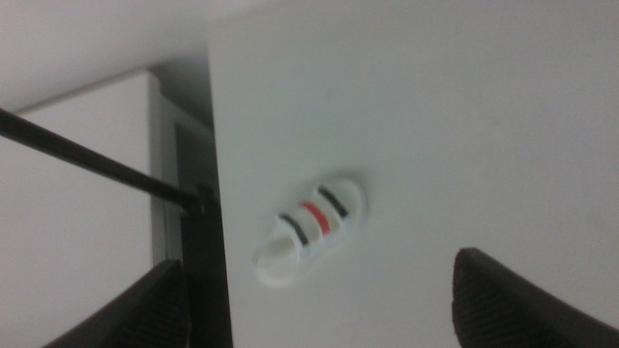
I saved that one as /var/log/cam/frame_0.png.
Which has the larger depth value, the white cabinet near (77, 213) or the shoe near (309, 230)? white cabinet
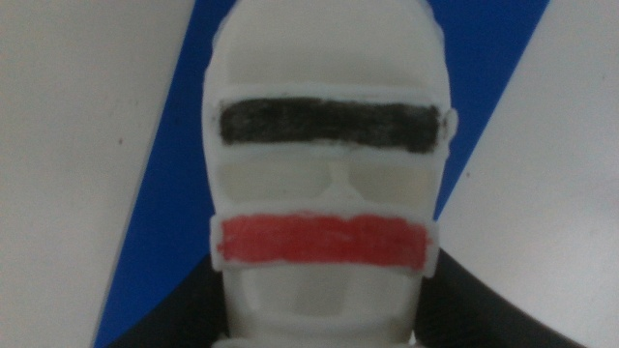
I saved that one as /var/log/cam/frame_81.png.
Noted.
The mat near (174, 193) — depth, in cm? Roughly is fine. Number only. 14
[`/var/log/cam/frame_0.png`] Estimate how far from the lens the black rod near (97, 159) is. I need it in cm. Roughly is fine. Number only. 40
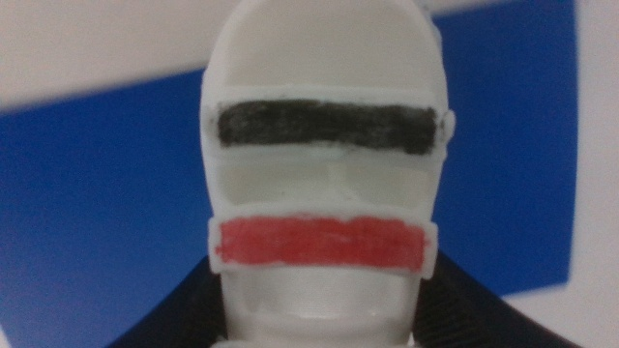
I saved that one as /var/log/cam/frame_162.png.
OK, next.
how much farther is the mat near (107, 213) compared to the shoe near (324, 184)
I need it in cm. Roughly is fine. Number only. 4
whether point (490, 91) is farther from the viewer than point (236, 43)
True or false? True.
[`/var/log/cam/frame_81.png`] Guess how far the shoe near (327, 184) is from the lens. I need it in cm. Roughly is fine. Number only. 9
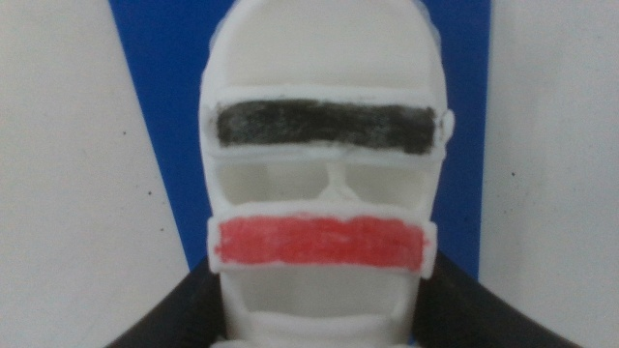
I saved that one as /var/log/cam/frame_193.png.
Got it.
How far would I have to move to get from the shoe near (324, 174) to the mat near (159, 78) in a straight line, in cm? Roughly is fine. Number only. 6
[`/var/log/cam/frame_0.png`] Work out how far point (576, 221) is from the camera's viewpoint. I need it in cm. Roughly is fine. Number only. 35
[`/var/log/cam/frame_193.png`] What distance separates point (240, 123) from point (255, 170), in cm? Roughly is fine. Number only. 1
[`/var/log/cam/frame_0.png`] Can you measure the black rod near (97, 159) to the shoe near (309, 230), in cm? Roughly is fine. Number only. 20
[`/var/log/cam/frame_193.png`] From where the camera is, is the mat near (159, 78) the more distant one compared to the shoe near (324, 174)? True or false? True.
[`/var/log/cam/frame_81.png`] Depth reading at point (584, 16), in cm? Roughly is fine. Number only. 13
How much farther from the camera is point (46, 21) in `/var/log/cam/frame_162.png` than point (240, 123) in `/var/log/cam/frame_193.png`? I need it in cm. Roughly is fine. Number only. 3
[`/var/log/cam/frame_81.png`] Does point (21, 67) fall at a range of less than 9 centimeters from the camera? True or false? False.
